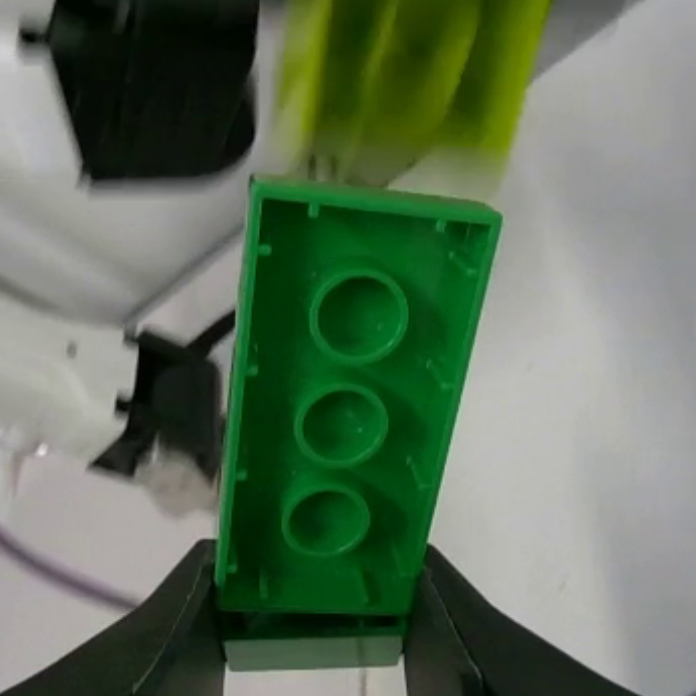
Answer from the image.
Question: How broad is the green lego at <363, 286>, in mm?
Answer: 32 mm

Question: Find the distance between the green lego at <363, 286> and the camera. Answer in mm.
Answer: 110 mm

